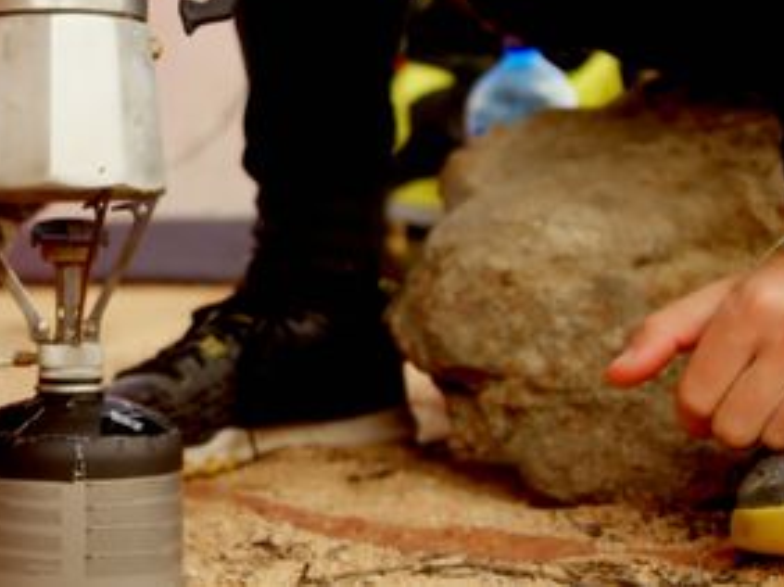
<question>Can you see whether the spot at (512, 321) or the spot at (82, 365) is farther from the camera?</question>
<answer>spot at (512, 321)</answer>
<question>I'd like the distance from the camera to the spot at (98, 185). (Unit: meters) Just the number.</question>
<answer>1.20</answer>
<question>Is the hiking boot at pixel (271, 382) less than 0.82 meters out from the lens? True or false?</question>
<answer>False.</answer>
<question>More than 0.8 meters between the camera and the spot at (596, 198)? True or false?</question>
<answer>True.</answer>
<question>I want to know how far the hiking boot at pixel (271, 382) is from the large rock at pixel (585, 287). (Unit: meters) Just the number.</question>
<answer>0.23</answer>
<question>Give me the range from the camera to the large rock at pixel (585, 287). (Unit: meters) Just the number.</question>
<answer>1.53</answer>
